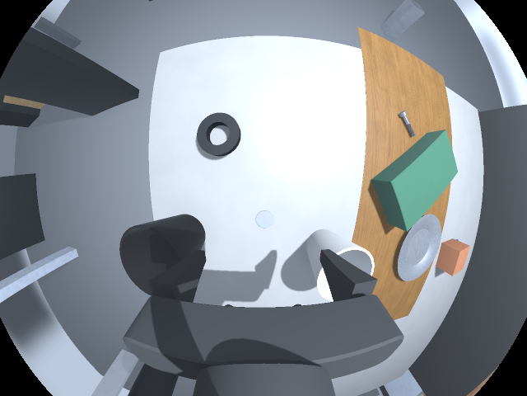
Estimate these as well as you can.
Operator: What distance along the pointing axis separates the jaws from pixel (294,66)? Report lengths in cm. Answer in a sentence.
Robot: Ignoring sideways offset, pixel (294,66) is ahead of the fingertips along the gripper's pointing direction by 14.2 cm.
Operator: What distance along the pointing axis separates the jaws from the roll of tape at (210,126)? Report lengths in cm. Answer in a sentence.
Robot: Ignoring sideways offset, the roll of tape at (210,126) is ahead of the fingertips along the gripper's pointing direction by 11.4 cm.
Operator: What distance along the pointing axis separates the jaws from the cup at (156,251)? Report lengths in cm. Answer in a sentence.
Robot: Ignoring sideways offset, the cup at (156,251) is ahead of the fingertips along the gripper's pointing direction by 6.1 cm.
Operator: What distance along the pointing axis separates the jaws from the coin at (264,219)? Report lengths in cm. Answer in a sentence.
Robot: Ignoring sideways offset, the coin at (264,219) is ahead of the fingertips along the gripper's pointing direction by 11.3 cm.
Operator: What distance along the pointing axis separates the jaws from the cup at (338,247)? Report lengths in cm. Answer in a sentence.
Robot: Ignoring sideways offset, the cup at (338,247) is ahead of the fingertips along the gripper's pointing direction by 2.8 cm.
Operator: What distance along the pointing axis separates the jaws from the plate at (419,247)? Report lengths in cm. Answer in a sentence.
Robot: Ignoring sideways offset, the plate at (419,247) is ahead of the fingertips along the gripper's pointing direction by 10.5 cm.
